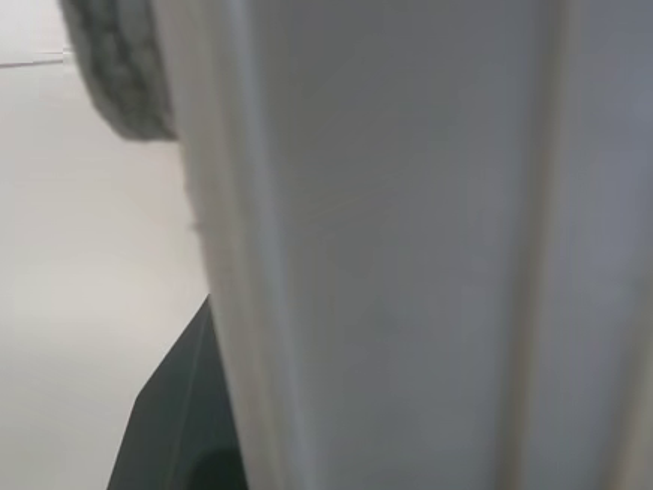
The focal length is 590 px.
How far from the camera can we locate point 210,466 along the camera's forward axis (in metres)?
0.060

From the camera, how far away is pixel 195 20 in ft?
0.159

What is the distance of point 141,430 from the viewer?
62 millimetres

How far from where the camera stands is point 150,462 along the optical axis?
59 mm
